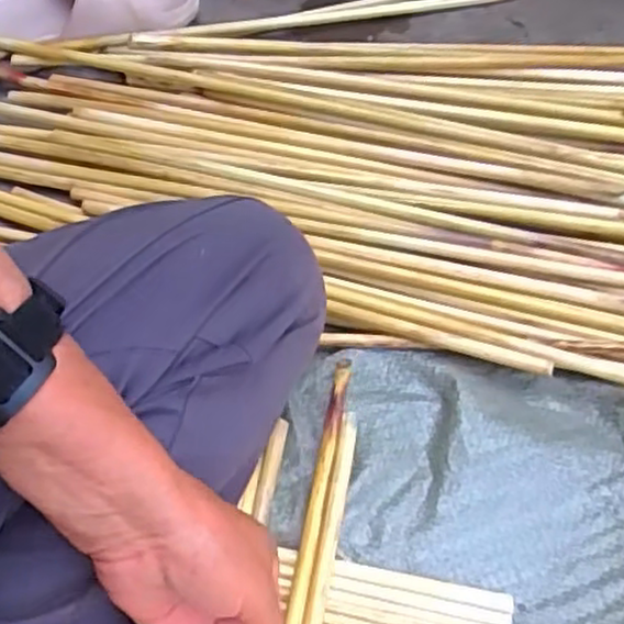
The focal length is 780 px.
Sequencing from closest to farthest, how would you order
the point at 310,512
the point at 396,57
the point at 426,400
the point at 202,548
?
the point at 202,548 → the point at 310,512 → the point at 426,400 → the point at 396,57

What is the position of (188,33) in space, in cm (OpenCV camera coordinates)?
(-10.9, -24.8, 66.7)

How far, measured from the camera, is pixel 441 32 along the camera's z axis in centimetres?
74.4

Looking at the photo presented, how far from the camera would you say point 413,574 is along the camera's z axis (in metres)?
0.471

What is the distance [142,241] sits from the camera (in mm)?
408

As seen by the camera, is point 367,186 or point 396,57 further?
point 396,57

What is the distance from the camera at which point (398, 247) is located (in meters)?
0.571

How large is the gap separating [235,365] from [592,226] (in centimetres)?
32.5

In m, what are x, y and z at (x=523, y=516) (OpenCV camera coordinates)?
(0.116, 0.114, 0.491)

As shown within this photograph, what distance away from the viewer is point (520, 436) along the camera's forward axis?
1.672 ft

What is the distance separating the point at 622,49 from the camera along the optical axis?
69.4 cm

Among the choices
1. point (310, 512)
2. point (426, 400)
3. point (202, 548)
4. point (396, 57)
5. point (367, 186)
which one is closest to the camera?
point (202, 548)

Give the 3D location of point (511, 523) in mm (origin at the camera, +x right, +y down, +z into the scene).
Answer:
(109, 117, 489)

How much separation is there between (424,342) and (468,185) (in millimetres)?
144

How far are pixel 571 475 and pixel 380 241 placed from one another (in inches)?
7.43

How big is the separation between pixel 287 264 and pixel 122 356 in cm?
10.6

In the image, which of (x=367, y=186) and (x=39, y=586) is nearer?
(x=39, y=586)

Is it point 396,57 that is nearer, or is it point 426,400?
point 426,400

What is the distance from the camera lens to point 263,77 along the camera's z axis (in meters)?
0.642

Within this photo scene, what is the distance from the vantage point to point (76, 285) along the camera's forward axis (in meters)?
0.383

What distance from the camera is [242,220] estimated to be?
42.7cm

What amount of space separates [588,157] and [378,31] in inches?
8.86

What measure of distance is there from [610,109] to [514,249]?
0.177 m
